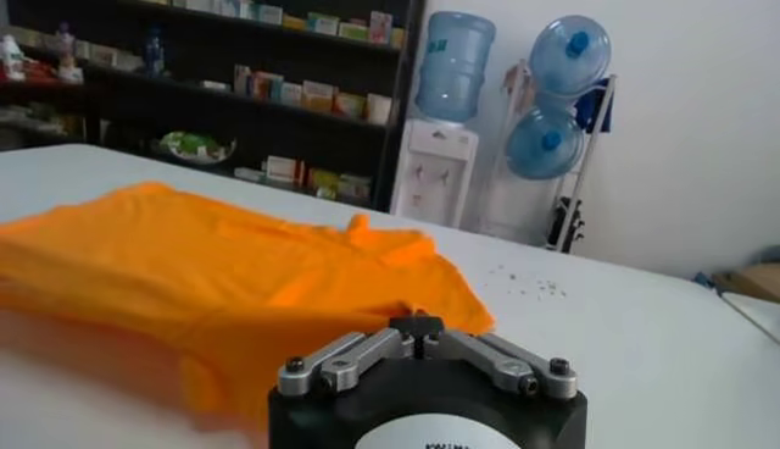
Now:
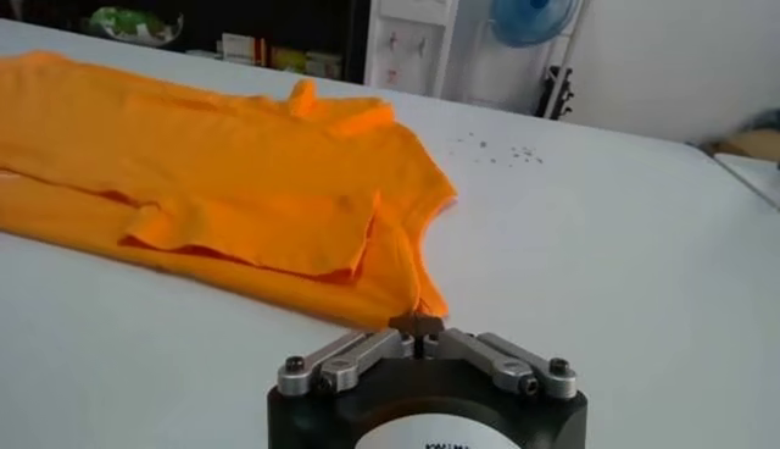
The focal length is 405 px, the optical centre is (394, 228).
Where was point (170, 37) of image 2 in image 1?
[222, 156]
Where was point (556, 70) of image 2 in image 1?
[567, 201]
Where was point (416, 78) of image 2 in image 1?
[439, 202]
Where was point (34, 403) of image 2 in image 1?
out of view
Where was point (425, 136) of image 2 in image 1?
[462, 267]
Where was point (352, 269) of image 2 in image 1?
hidden
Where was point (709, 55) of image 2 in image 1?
[707, 194]
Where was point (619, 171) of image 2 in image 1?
[635, 306]
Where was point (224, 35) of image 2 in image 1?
[270, 158]
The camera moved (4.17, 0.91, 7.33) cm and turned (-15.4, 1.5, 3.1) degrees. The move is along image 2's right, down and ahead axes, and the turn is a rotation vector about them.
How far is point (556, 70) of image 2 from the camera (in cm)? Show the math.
Same point in image 1: (567, 201)
Lens distortion: small
Corrected for the turn = (567, 201) rotated by (15.4, -1.5, -3.1) degrees = (560, 78)
Disparity in y = 78 - 70 = 8 px, too small to triangulate
Depth ≈ 166.1 cm
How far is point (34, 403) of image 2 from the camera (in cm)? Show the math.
Same point in image 1: out of view, so can't triangulate
Depth ≈ 17.8 cm
